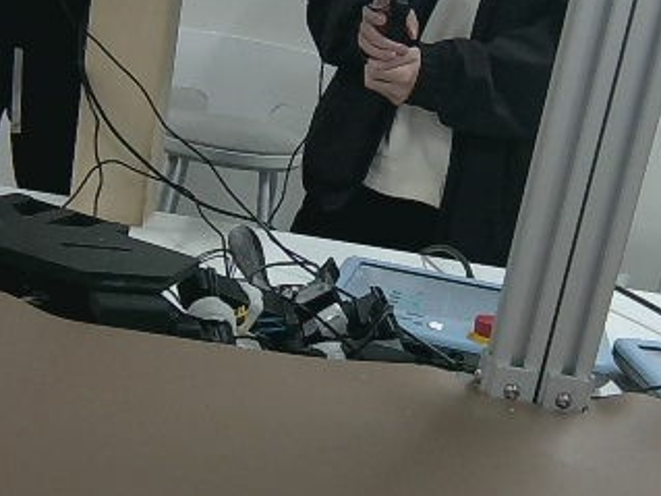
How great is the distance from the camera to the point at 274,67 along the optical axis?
2.412 m

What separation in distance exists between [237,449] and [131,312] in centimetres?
17.4

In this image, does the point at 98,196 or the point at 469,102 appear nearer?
the point at 98,196

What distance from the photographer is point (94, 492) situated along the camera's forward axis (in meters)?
0.433

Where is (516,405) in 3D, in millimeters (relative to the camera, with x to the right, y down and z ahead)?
(115, 97, 594)

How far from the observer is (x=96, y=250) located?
68.6 centimetres

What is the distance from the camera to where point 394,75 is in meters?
1.368

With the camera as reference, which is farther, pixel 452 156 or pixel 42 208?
pixel 452 156

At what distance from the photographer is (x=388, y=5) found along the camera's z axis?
4.325 ft

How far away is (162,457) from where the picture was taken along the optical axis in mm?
473

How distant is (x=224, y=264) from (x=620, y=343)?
437 mm

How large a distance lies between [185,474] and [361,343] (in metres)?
0.390

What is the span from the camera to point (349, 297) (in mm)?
942

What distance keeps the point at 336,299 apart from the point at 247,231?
158 mm

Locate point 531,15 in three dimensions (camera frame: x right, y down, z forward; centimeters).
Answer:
(30.4, -35.1, 144.4)

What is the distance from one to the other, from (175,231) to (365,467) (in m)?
0.760

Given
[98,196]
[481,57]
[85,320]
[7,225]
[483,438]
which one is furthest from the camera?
[481,57]

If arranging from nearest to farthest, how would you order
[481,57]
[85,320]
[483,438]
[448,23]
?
[483,438] < [85,320] < [481,57] < [448,23]

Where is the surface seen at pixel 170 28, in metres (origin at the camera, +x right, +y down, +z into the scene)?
(-0.196, -0.271, 1.186)

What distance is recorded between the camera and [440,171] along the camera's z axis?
1476mm

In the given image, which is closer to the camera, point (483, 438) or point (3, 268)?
point (483, 438)

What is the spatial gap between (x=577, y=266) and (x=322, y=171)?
966 mm

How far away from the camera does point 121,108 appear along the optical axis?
3.835 feet
